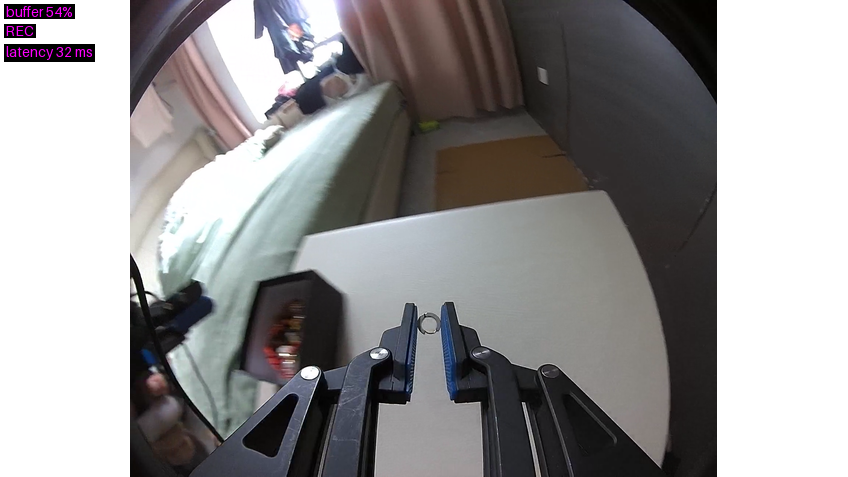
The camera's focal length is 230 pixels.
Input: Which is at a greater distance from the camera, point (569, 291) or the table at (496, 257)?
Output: table at (496, 257)
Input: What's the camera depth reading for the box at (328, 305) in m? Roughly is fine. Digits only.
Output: 0.20
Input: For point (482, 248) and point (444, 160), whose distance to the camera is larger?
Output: point (444, 160)
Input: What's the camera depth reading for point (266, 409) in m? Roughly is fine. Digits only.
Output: 0.04
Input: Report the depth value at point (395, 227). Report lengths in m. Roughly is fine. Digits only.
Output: 0.28
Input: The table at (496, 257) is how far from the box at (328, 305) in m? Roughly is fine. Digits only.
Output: 0.17
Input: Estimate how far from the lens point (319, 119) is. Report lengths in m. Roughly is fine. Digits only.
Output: 1.02
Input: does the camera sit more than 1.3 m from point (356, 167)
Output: no
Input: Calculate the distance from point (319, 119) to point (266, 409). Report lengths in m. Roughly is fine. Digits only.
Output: 1.39
